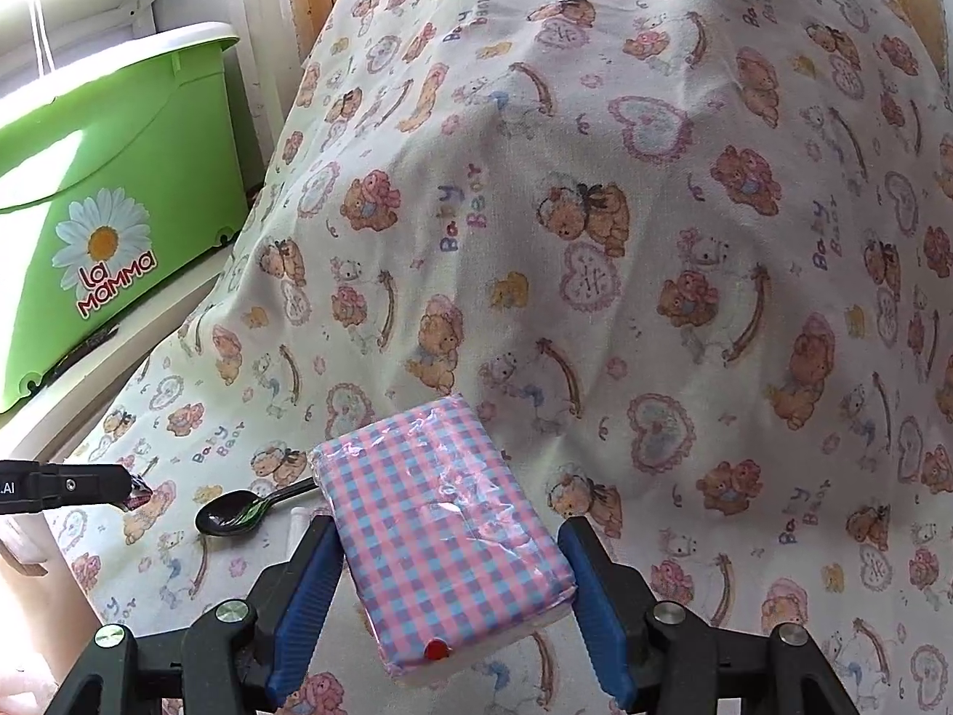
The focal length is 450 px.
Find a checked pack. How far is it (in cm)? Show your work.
Position in the image: (441, 530)
Edges: (351, 573), (528, 500)
Size in pixels = sqrt((528 - 351)^2 + (573 - 500)^2) = 191 px
Physical size ≈ 4.9 cm
Distance from the camera = focal length * physical size / size in pixels = 450 * 4.9 / 191 = 11.5 cm
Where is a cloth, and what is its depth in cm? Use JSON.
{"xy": [706, 225], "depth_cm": 13.4}
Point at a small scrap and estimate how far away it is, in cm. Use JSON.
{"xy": [137, 490], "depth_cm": 18.0}
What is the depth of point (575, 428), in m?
0.20
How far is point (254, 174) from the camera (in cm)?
48.4
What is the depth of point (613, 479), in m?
0.19
